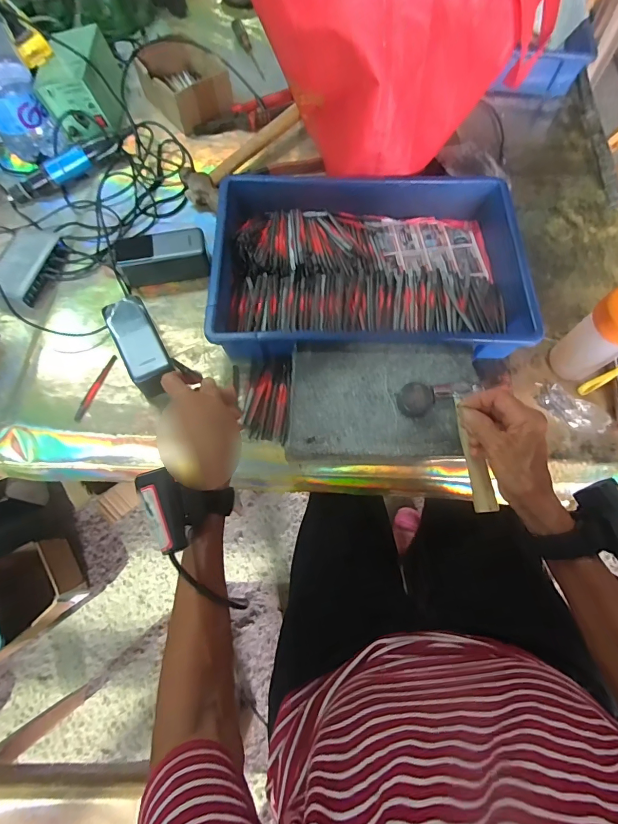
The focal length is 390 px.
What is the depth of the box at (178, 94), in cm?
71.4
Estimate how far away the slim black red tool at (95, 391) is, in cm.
52.6
